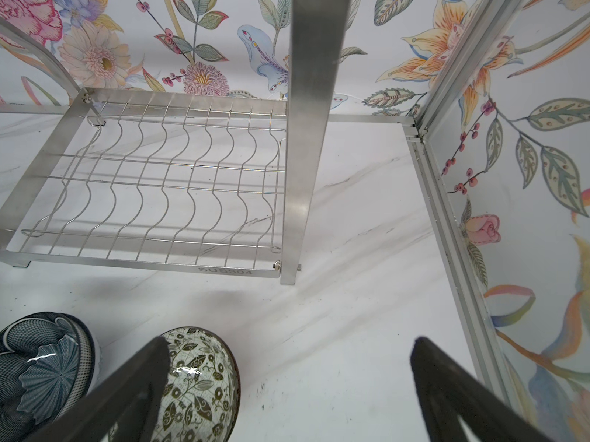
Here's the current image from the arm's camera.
The spot at (169, 193): more than 20 cm from the lens or not? (Y/N)
Answer: Y
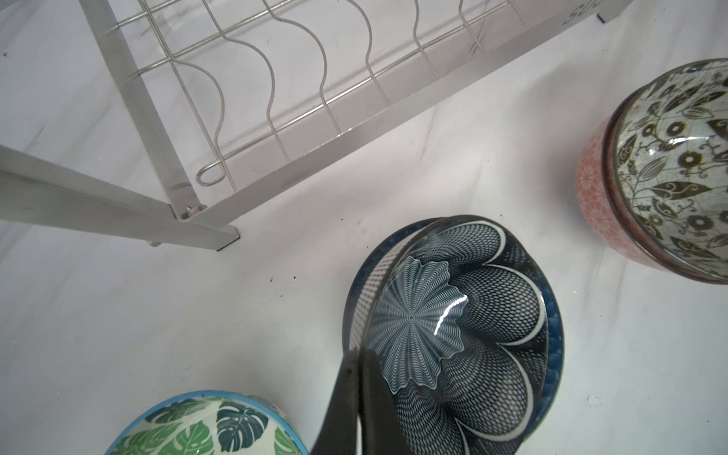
The spot at (499, 189): more than 11 cm from the lens or not? (Y/N)
Answer: Y
